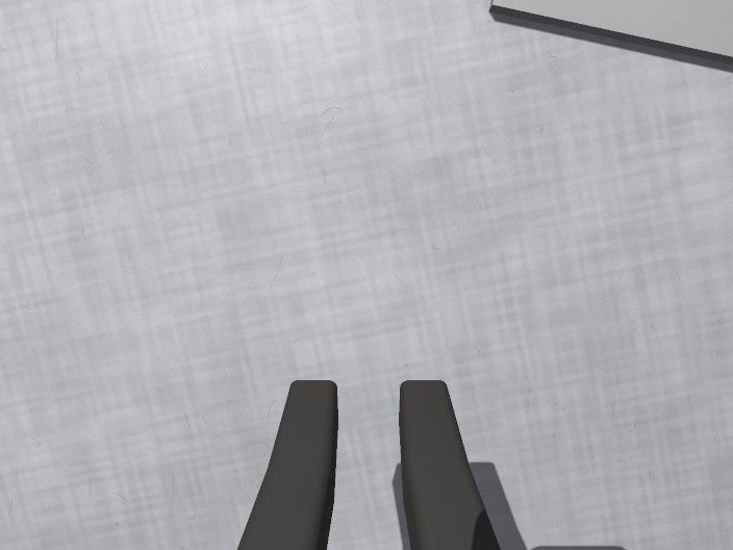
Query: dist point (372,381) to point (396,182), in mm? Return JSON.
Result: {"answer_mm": 72}
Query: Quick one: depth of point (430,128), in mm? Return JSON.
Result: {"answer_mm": 204}
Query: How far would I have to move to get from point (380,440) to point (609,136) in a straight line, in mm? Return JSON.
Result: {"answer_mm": 135}
